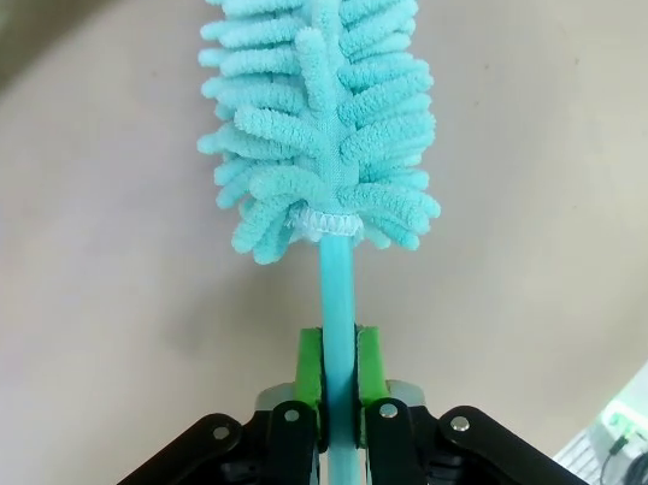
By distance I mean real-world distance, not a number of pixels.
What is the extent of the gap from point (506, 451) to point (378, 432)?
0.101 ft

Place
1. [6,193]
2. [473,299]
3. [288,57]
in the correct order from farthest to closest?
[473,299] → [6,193] → [288,57]

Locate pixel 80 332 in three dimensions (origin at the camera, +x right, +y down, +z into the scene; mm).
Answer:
(-140, 51, 220)

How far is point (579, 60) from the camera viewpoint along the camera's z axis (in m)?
0.26

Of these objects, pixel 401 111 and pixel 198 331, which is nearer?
pixel 401 111

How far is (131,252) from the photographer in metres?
0.22

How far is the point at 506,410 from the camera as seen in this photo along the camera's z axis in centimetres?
27.9

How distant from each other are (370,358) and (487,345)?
0.17 m

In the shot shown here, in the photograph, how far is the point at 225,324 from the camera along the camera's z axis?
23.6 centimetres

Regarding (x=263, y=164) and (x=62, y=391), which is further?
(x=62, y=391)

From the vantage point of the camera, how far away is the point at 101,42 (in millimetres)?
203

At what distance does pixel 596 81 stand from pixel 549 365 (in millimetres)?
212

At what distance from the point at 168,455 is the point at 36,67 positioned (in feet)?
0.73

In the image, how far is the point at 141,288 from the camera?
0.736 ft

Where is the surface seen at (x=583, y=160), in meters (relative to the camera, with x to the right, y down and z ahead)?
(0.181, -0.058, 0.266)

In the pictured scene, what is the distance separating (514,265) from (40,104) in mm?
303

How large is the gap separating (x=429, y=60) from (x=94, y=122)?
0.631 feet

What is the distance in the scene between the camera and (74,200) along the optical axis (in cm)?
21.1

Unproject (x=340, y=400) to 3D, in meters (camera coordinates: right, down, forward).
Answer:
(0.005, 0.047, 0.125)

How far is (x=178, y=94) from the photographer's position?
0.706ft

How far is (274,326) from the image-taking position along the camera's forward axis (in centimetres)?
24.1

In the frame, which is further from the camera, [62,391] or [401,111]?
[62,391]

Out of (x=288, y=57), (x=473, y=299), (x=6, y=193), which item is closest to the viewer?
(x=288, y=57)
